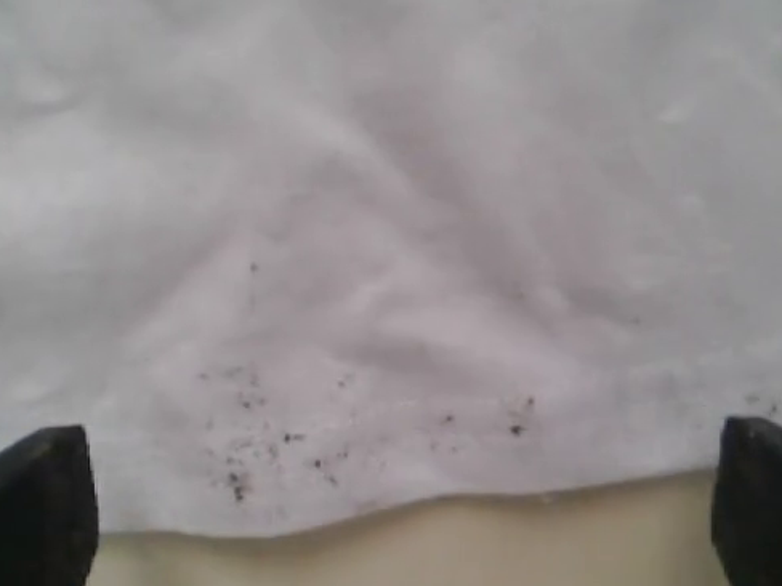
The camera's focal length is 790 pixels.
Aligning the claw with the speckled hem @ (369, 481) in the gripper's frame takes 0.6cm to the left and 1.0cm down.
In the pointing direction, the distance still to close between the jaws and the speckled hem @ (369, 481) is 1.3cm.
